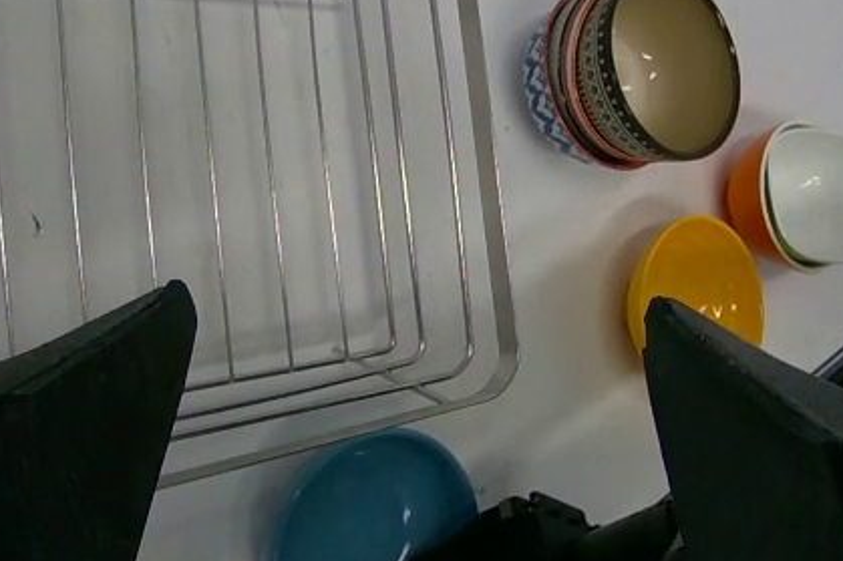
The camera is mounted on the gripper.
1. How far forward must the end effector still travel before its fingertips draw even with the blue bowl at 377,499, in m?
0.070 metres
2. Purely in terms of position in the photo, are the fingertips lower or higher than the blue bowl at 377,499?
higher
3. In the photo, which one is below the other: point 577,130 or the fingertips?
the fingertips
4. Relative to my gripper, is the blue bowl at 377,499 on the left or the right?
left
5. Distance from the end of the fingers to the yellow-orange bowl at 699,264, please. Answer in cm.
44.6 centimetres
